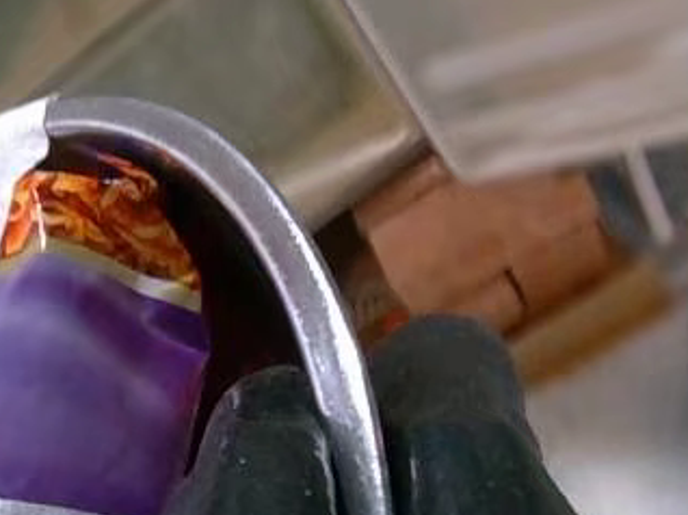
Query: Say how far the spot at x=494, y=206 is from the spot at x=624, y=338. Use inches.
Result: Straight line: 7.6 inches.
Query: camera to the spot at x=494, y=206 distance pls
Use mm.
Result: Somewhere near 819 millimeters.
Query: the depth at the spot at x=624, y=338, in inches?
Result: Around 34.3 inches.
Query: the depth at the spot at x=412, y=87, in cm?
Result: Around 64.8 centimeters.
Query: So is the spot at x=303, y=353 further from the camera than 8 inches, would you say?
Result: No
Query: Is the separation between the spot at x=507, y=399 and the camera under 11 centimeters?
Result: Yes
